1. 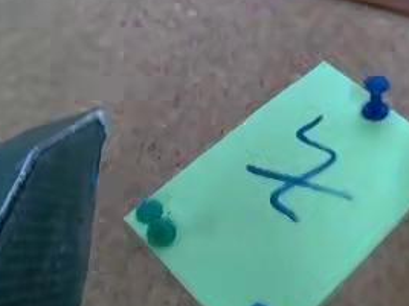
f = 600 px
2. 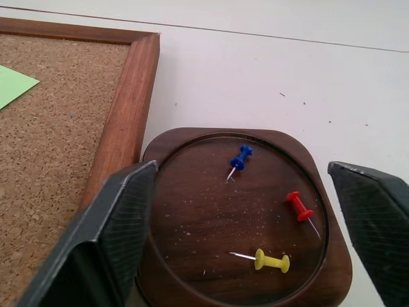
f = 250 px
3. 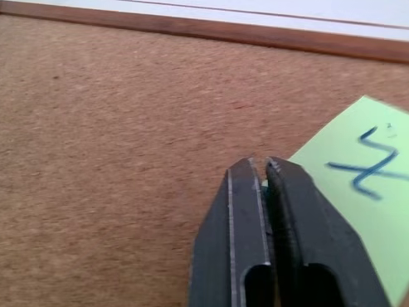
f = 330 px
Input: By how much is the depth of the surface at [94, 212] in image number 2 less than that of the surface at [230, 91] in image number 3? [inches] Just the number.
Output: 3.6
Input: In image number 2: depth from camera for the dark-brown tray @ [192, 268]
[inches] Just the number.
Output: 4.0
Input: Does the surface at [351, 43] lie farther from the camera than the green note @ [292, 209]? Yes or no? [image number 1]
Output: yes
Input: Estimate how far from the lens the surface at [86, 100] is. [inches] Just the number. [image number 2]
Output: 5.8
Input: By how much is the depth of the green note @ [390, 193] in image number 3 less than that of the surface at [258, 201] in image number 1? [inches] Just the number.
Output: 2.3
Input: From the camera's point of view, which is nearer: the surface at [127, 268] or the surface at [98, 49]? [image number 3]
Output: surface at [127, 268]
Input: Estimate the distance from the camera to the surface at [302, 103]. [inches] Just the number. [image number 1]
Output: 7.0
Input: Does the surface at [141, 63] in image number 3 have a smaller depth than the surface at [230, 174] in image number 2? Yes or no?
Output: no
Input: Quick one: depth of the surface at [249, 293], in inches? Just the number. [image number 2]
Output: 3.9
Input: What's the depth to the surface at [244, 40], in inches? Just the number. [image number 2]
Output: 9.4
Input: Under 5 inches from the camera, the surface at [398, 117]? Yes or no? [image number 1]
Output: no
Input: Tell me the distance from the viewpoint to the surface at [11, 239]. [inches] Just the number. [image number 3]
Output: 4.4
